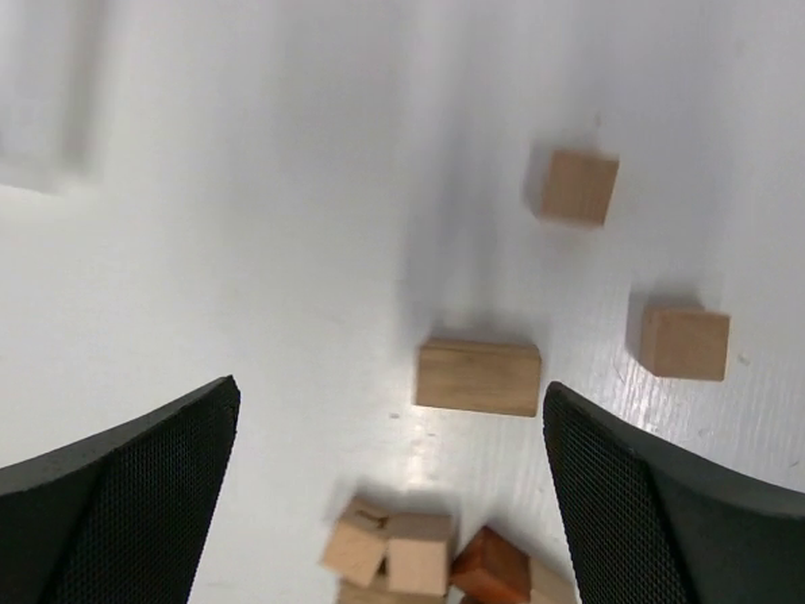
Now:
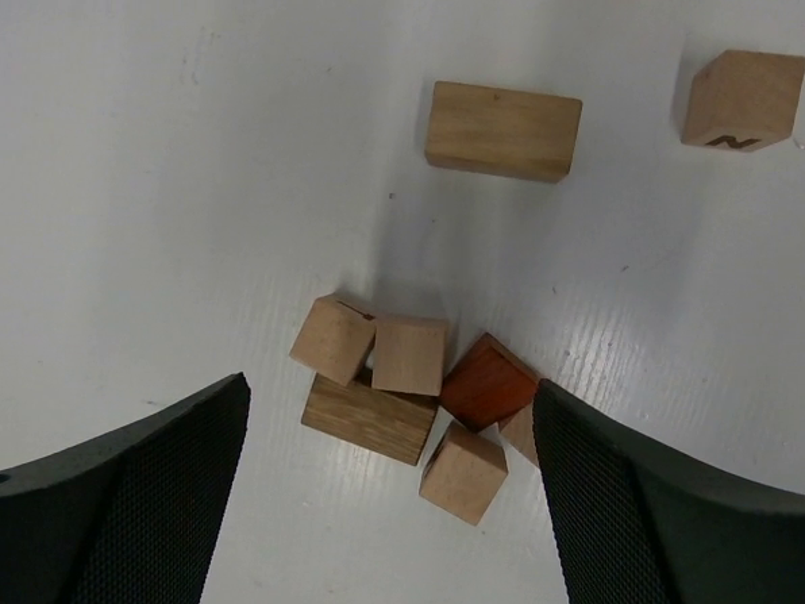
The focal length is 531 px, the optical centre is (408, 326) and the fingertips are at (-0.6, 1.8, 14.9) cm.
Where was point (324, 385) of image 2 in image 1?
[352, 579]
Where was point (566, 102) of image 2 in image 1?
[529, 361]
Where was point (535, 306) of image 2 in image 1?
[525, 502]
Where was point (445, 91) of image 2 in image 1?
[428, 355]
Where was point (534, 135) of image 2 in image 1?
[504, 387]
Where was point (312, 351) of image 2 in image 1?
[338, 560]
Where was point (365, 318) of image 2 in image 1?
[379, 527]
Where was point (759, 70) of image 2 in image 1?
[691, 329]
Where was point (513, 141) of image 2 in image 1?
[488, 392]
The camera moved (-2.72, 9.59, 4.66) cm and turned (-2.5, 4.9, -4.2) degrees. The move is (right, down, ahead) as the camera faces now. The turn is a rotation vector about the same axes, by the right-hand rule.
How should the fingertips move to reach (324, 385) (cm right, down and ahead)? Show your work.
Match in image 1: (352, 579)
Lens distortion: small
Without the rotation = (352, 579) rotated by (2.5, -4.9, 4.2) degrees = (290, 548)
Disparity in y = 548 - 385 = 163 px
Pixels from centre = 548 - 326 = 222 px
Depth = (focal length * move down - pixels from centre * move ahead) / disparity = (531 * 9.59 - 222 * 4.66) / 163 = (5092.29 - 1034.52) / 163 = 4057.77 / 163 = 24.9 cm
Right of the camera = (x - centre x) * depth / focal length = (324 - 408) * 24.9 / 531 = -3.9 cm
Down from the camera = (y - centre y) * depth / focal length = (385 - 326) * 24.9 / 531 = 2.8 cm
Offset = (right, down, depth) - fingertips = (-3.9, 2.8, 24.9) - (-0.6, 1.8, 14.9) = (-3.3, 1.0, 10.0) cm
Between the fingers? no
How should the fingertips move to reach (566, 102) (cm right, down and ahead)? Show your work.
Match in image 1: (529, 361)
Lens distortion: small
Without the rotation = (529, 361) rotated by (2.5, -4.9, 4.2) degrees = (480, 344)
Disparity in y = 344 - 102 = 242 px
Pixels from centre = 344 - 326 = 18 px
Depth = (focal length * move down - pixels from centre * move ahead) / disparity = (531 * 9.59 - 18 * 4.66) / 242 = (5092.29 - 83.88) / 242 = 5008.41 / 242 = 20.7 cm
Right of the camera = (x - centre x) * depth / focal length = (566 - 408) * 20.7 / 531 = 6.2 cm
Down from the camera = (y - centre y) * depth / focal length = (102 - 326) * 20.7 / 531 = -8.7 cm
Offset = (right, down, depth) - fingertips = (6.2, -8.7, 20.7) - (-0.6, 1.8, 14.9) = (6.8, -10.5, 5.8) cm
Between the fingers? no
